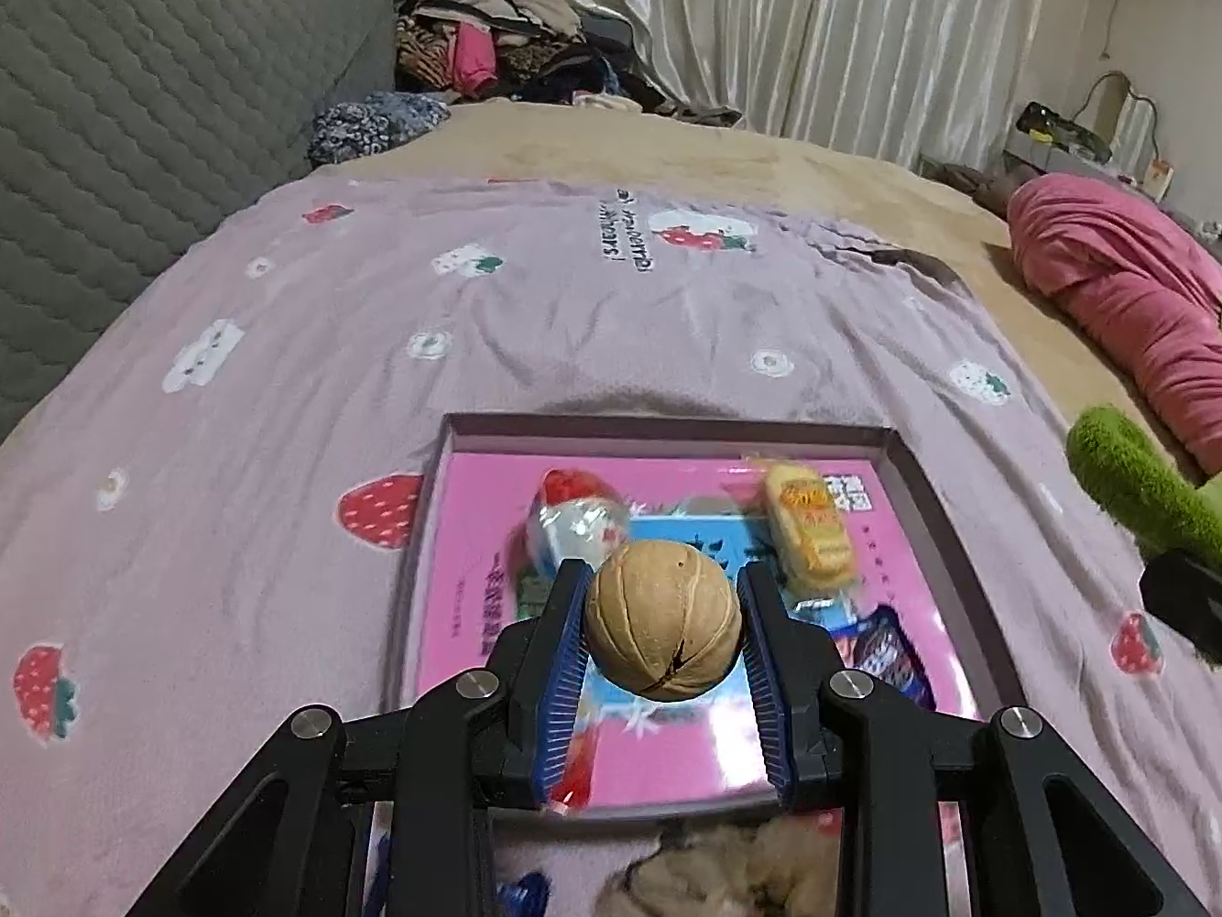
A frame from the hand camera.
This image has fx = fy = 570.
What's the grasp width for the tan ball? 0.029 meters
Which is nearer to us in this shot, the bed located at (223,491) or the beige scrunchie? the beige scrunchie
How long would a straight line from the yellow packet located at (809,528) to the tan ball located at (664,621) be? 0.219 meters
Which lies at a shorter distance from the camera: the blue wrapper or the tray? the blue wrapper
